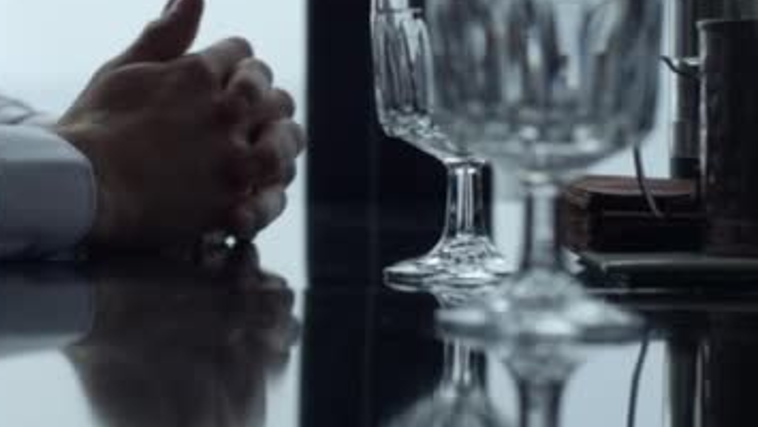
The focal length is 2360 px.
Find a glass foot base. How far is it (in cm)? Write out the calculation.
Location: (543, 312)
Edge pixels: (440, 312), (641, 319)
Size in the image = sqrt((641 - 440)^2 + (319 - 312)^2) = 201 px
Physical size: about 7.1 cm
Distance = focal length * physical size / size in the image = 2360 * 7.1 / 201 = 83.4 cm
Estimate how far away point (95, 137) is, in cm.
138.1
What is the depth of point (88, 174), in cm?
133.8
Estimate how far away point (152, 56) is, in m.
1.456
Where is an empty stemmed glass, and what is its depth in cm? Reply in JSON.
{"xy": [543, 65], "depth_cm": 85.2}
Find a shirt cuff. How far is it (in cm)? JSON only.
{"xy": [30, 186], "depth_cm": 131.1}
